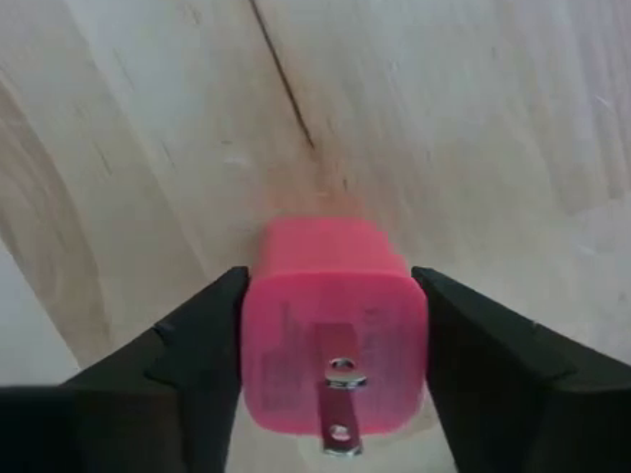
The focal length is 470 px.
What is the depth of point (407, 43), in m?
0.107
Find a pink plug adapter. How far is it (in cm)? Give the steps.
Pixel: (335, 301)
Endpoints: (242, 337), (426, 337)
Apparent span = 426 - 242 = 184 px
Real span: about 3.2 cm
Depth = focal length * real span / apparent span = 470 * 3.2 / 184 = 8.2 cm
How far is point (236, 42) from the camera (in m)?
0.108
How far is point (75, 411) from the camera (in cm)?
3.5
